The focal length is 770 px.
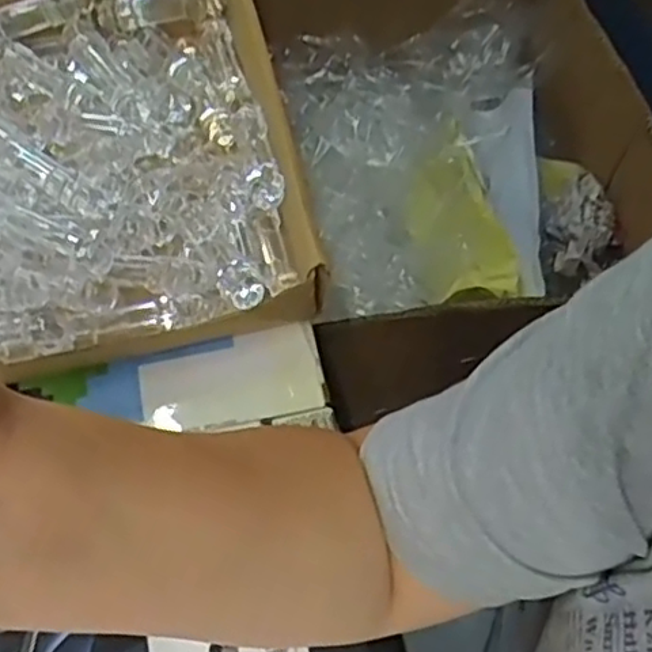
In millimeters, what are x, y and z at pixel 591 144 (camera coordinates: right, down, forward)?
(267, -182, 770)

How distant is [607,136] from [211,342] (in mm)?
479

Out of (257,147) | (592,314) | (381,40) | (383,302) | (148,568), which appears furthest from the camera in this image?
(381,40)

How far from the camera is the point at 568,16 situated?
0.72m

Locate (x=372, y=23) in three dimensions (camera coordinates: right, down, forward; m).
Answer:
(0.050, -0.315, 0.811)

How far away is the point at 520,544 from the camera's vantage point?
28.9cm

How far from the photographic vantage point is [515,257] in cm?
72.7

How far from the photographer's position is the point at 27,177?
0.45 meters

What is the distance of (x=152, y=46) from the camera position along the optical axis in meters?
0.56

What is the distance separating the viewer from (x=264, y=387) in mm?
457

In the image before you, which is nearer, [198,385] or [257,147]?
[198,385]

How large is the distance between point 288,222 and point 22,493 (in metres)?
0.32

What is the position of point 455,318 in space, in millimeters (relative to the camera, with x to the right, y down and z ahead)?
(102, -6, 601)

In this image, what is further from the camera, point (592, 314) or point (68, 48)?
point (68, 48)

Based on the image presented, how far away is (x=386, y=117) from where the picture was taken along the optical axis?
79.8 cm

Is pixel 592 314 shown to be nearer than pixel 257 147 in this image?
Yes

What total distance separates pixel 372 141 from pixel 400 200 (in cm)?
6.6

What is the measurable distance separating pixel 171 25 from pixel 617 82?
400 mm

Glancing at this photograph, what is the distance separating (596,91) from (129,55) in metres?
0.43

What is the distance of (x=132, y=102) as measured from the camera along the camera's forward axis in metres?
0.52

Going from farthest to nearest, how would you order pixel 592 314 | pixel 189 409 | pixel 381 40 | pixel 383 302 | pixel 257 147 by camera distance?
pixel 381 40 > pixel 383 302 > pixel 257 147 > pixel 189 409 > pixel 592 314

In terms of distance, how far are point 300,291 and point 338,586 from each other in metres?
0.17

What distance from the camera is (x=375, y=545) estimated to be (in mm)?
327
